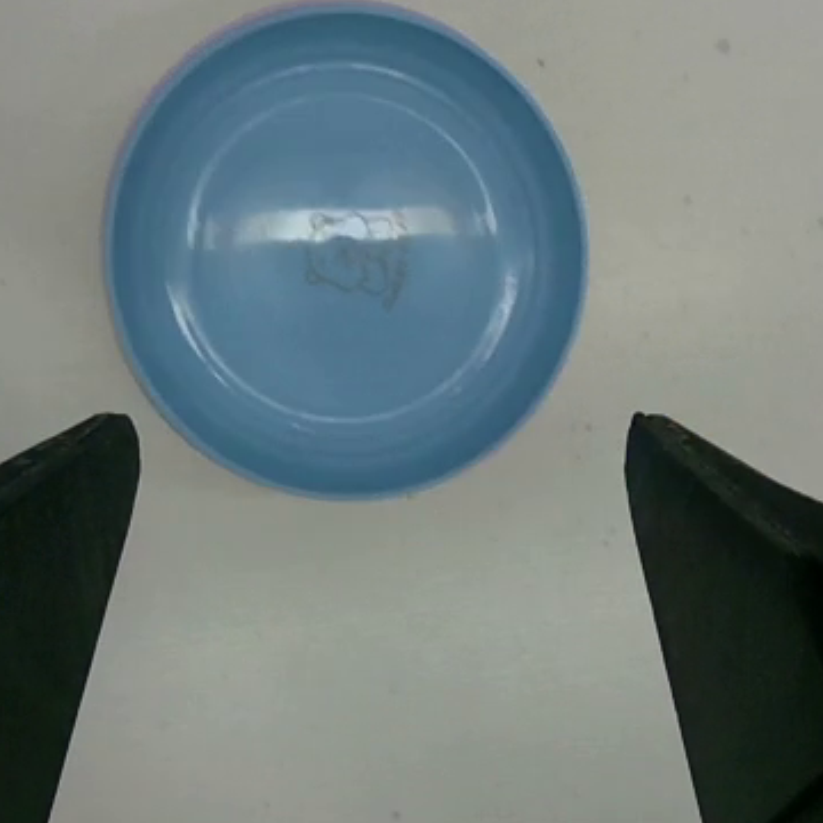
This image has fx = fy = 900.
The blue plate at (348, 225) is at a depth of 39.6 cm.
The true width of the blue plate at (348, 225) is 20.1 cm.
